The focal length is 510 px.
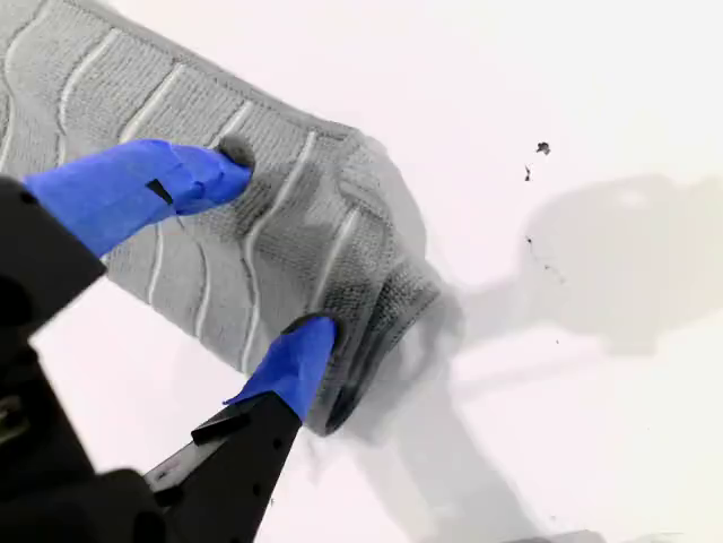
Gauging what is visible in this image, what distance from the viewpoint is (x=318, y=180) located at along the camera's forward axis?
0.152 meters

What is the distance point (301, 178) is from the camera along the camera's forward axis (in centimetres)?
15.3

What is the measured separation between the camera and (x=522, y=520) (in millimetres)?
181

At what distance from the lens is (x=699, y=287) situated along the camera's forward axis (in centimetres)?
14.6

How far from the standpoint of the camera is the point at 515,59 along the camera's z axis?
0.141 meters

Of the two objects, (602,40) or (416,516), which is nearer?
(602,40)

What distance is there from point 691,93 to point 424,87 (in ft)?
0.230

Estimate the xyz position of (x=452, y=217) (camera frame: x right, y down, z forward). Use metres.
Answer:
(0.028, -0.017, 0.166)

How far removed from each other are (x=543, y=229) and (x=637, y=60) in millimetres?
51

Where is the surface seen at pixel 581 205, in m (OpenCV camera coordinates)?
(0.063, -0.019, 0.151)

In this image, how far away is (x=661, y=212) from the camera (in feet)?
0.476

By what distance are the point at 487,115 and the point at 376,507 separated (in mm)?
149

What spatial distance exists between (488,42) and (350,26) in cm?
4.0

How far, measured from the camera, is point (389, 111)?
158 millimetres

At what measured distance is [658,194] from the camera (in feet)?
0.472

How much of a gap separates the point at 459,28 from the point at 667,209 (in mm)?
77

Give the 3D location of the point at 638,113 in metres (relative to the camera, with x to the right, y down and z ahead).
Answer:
(0.073, -0.042, 0.138)

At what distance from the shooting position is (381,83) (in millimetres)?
155

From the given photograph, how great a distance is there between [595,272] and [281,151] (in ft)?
0.332
